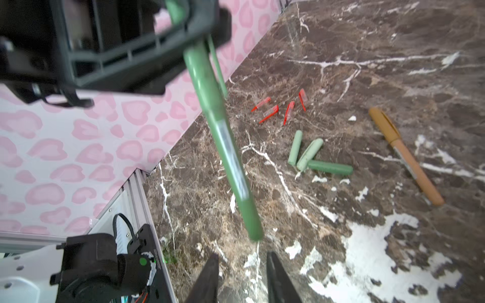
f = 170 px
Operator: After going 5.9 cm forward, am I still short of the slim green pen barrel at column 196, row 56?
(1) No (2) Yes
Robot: 1
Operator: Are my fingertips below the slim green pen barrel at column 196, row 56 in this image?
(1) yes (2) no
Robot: 1
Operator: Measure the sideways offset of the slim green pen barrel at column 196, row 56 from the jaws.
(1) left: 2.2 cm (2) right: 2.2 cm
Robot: 1
